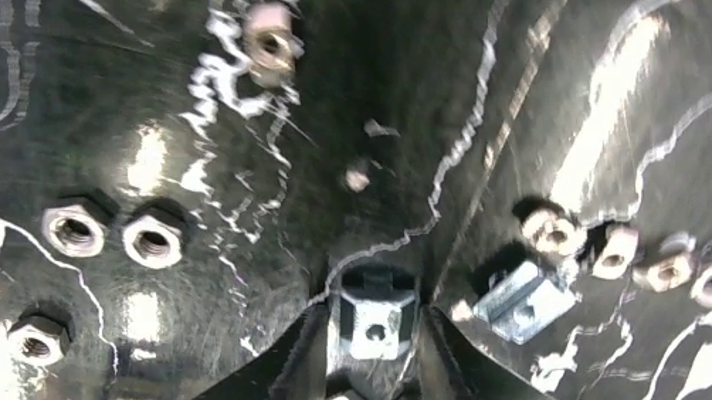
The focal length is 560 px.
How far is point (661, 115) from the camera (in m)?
0.12
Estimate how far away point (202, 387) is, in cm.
16.7
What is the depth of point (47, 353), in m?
0.15
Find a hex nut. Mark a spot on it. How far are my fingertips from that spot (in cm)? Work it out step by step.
Where the fingertips would meet: at (370, 316), depth ≈ 14.9 cm
Hex nut: at (39, 338), depth ≈ 14.7 cm
Ahead = object depth − fingertip depth = 14.7 − 14.9 = -0.2 cm
Right of the fingertips ≈ -8.9 cm
Down from the fingertips ≈ 0.6 cm
Straight-line distance = √(ahead² + right² + down²) = √((-0.2)² + (-8.9)² + 0.6²) = 8.9 cm
